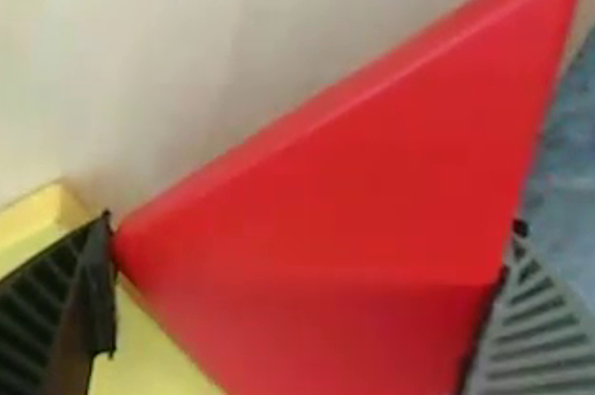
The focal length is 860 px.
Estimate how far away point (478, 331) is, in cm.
10.8
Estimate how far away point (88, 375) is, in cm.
11.2
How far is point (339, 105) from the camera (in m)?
0.097
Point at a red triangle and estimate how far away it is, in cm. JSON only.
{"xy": [320, 264], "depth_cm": 10.9}
